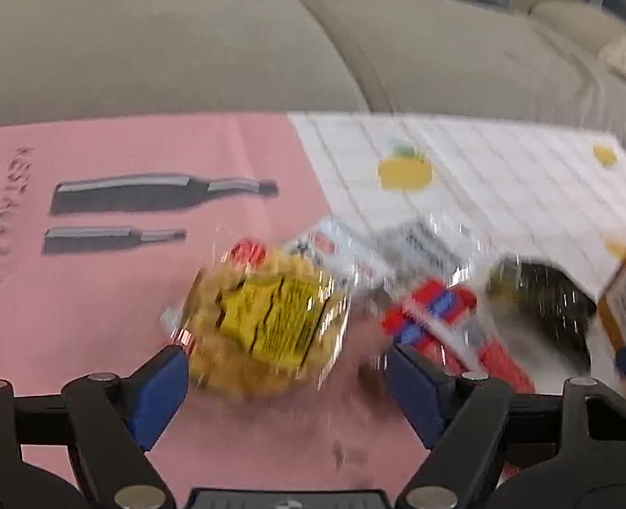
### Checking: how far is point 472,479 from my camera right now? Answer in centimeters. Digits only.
6.6

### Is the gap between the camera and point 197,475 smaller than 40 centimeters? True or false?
True.

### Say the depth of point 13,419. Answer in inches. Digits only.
2.9

